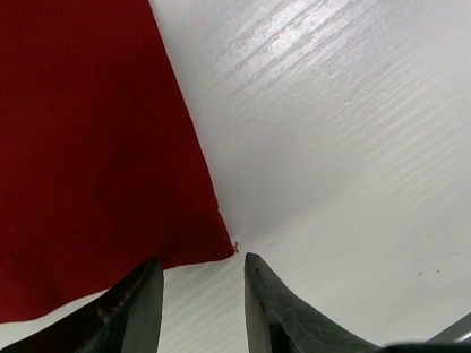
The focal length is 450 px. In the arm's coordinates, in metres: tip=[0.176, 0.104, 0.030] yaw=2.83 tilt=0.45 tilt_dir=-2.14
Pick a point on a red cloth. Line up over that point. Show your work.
Red cloth: at (30, 162)
Going straight down, the gripper lands at: (201, 252)
Error right in the image ≈ -0.051 m
Error up in the image ≈ 0.037 m
Image right, in the arm's axes = (cos(yaw), sin(yaw)) = (cos(2.83), sin(2.83)) = (-0.952, 0.307)
Image up, in the arm's axes = (-sin(yaw), cos(yaw)) = (-0.307, -0.952)
Move = error right × image right + error up × image up = -0.051 × (-0.952, 0.307) + 0.037 × (-0.307, -0.952) = (0.037, -0.051) m
New position = tip + move = (0.176, 0.104) + (0.037, -0.051) = (0.213, 0.053) m
Length of the move = √(0.037² + (-0.051)²) = 0.063 m
Lined up to begin with (within 0.02 m)? 0.063 ≥ 0.02, so no
